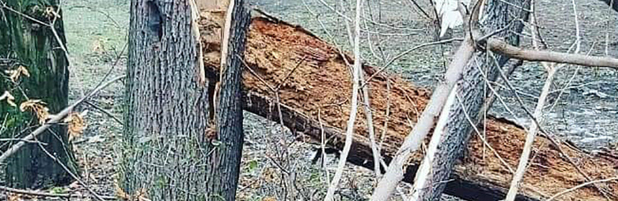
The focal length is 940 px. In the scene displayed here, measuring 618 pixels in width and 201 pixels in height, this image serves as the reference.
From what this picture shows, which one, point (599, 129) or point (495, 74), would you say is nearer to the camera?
point (495, 74)

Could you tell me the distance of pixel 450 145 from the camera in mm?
4066

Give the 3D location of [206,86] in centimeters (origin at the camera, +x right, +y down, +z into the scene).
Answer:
(-39, -5, 358)

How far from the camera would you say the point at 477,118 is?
14.1 feet

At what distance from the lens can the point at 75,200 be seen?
5.34 meters

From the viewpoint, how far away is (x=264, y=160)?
5877 mm

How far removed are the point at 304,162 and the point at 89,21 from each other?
9.03 m

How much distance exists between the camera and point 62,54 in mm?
5249

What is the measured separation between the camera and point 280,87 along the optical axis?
3.85 m

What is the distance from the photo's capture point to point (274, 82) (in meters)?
3.82

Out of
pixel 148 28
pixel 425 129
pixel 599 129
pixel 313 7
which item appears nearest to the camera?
pixel 425 129

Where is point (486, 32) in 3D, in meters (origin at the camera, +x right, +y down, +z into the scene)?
(0.76, -0.29, 4.04)

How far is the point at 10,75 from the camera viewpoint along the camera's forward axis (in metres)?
4.87

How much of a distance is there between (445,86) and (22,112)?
334 centimetres

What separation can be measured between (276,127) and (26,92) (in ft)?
4.98

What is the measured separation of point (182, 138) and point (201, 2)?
53cm

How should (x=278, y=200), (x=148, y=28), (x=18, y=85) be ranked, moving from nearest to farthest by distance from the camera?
1. (x=148, y=28)
2. (x=278, y=200)
3. (x=18, y=85)

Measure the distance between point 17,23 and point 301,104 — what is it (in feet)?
6.23

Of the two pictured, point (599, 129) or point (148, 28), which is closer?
point (148, 28)

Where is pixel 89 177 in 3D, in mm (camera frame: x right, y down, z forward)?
(-1097, 382, 4670)

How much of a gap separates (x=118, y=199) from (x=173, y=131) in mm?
403

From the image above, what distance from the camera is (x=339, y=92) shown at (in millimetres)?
3959
